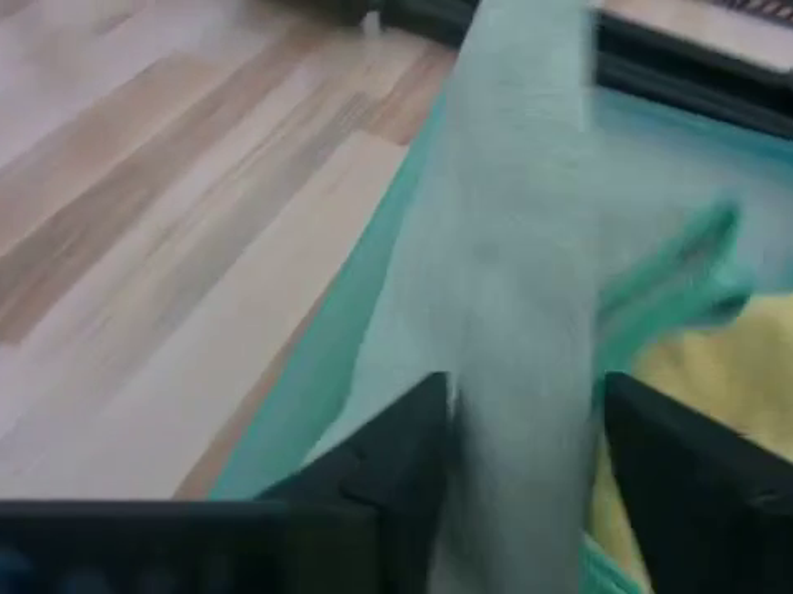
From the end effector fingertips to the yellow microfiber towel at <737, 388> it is 10.4cm.
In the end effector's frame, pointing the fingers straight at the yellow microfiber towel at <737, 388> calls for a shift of 7.7cm right and 3.4cm down.
